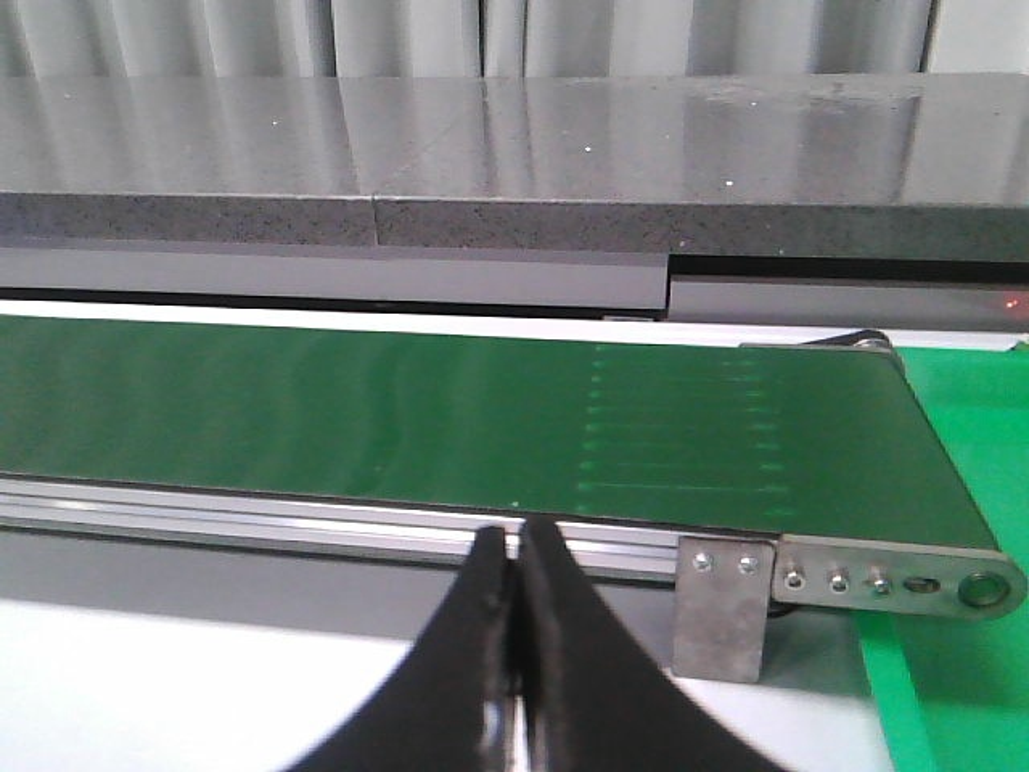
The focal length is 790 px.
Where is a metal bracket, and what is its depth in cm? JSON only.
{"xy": [724, 574], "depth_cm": 29.3}
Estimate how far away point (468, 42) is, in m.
1.136
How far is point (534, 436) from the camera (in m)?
0.349
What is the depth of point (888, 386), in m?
0.378
